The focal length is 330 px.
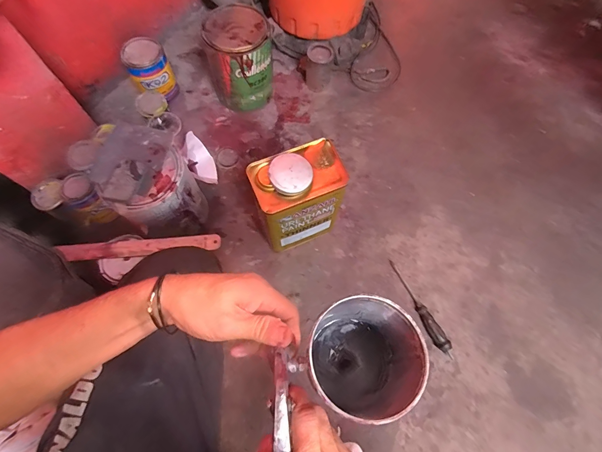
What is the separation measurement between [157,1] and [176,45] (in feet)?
0.385

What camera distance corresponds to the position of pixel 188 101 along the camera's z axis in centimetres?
96.2

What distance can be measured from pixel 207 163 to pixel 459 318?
2.420 ft

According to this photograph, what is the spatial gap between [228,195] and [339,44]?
0.577m

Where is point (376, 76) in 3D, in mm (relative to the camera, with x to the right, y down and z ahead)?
(231, -457, 1003)

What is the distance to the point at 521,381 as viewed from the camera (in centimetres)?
69.5

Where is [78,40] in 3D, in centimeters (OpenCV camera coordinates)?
(-53.7, -44.6, 78.9)

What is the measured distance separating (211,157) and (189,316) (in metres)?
0.652

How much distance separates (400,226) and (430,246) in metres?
0.088

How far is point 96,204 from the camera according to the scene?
70.6 centimetres

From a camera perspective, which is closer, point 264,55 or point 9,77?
point 9,77

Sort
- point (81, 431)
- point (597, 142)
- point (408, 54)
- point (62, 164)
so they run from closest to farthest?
point (81, 431), point (62, 164), point (597, 142), point (408, 54)

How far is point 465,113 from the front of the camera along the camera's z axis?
939mm

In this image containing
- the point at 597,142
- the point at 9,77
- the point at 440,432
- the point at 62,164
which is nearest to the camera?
the point at 9,77

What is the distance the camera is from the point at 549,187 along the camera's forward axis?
840 millimetres

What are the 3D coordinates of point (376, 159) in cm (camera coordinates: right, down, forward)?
(20.5, -17.9, 88.9)

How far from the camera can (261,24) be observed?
2.571ft

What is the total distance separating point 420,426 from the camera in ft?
2.124

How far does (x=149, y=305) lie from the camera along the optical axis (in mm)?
305

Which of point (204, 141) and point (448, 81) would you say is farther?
point (448, 81)

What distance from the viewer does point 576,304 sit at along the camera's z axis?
0.758m

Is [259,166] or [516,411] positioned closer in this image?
[259,166]

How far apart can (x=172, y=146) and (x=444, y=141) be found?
2.322 feet
